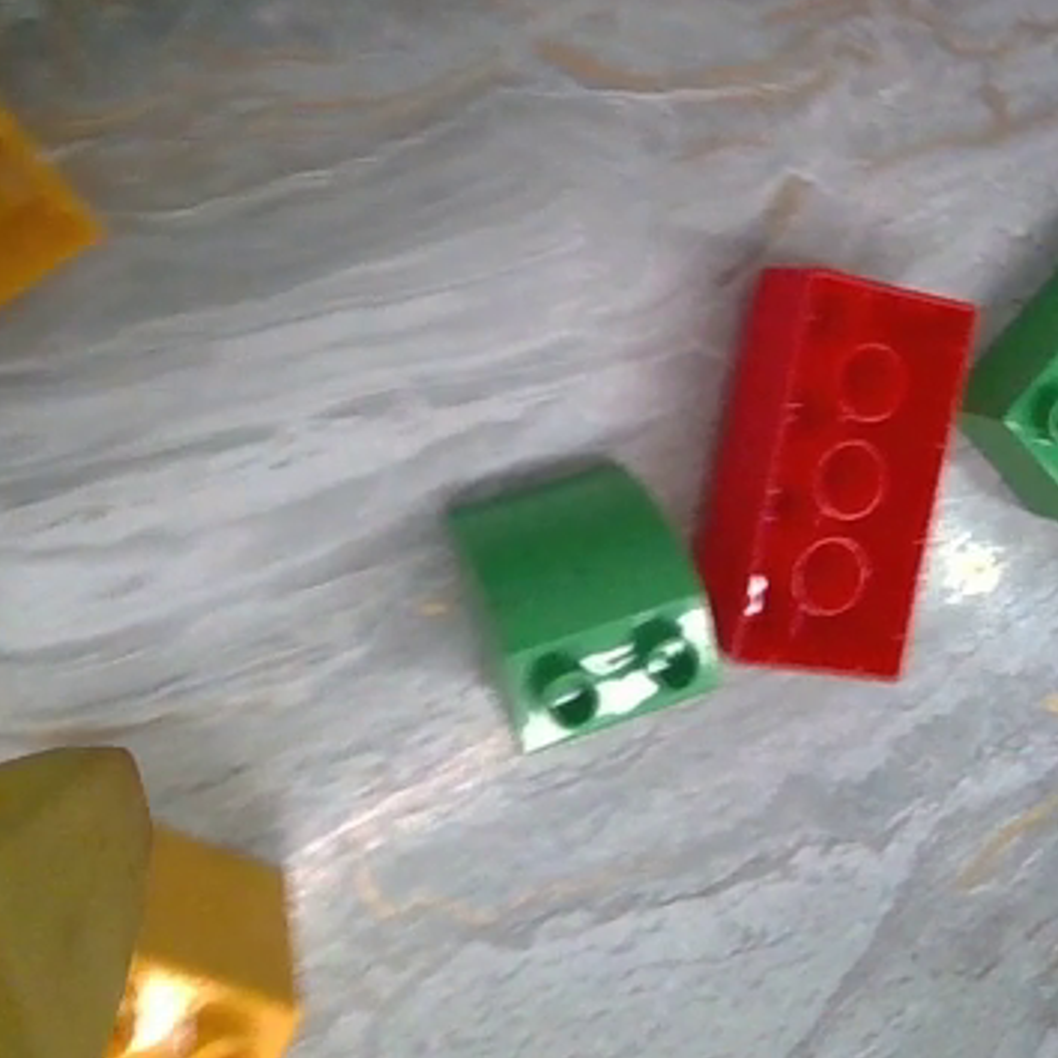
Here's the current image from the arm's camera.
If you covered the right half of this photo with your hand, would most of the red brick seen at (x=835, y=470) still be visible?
no

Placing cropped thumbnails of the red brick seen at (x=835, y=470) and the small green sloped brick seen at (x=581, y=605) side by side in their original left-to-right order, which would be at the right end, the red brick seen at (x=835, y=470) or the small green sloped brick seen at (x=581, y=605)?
the red brick

